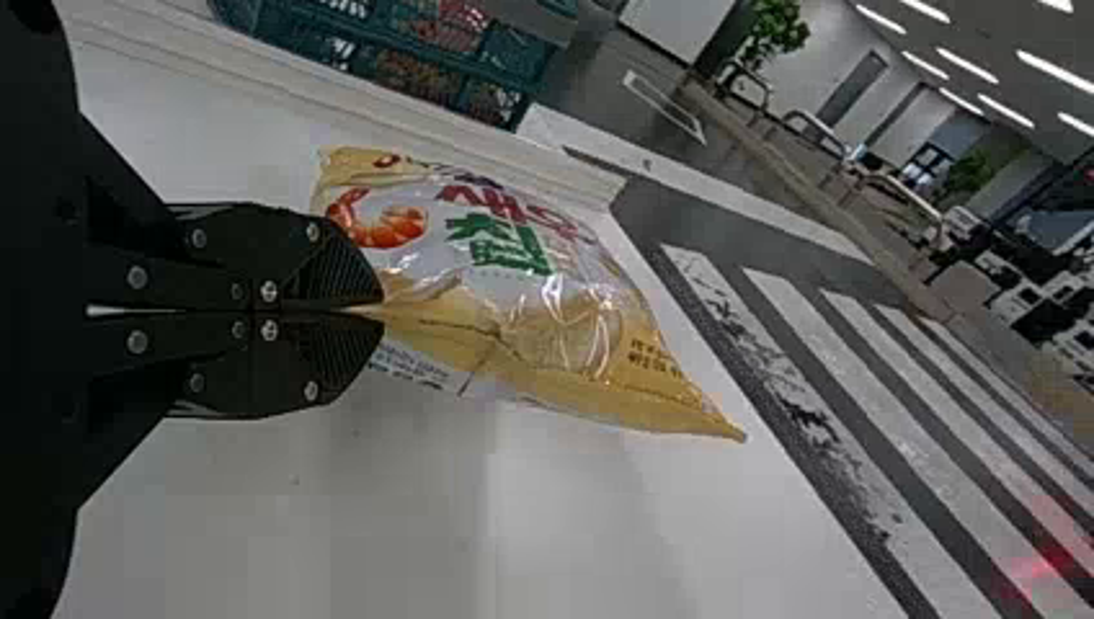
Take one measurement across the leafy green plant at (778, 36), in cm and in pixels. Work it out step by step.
Physical size ≈ 74.8 cm
Edge pixels: (752, 29), (804, 44)
Apparent size = √((804 - 752)² + (44 - 29)²) = 54 px
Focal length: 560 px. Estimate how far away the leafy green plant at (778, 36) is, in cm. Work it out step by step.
Depth = focal length · physical size / apparent size = 560 · 74.8 / 54 = 775.7 cm
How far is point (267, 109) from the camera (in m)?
0.441
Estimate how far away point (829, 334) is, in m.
3.326
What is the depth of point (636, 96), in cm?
567.5
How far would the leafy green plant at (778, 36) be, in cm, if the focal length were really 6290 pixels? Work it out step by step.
Depth = focal length · physical size / apparent size = 6290 · 74.8 / 54 = 8712.8 cm
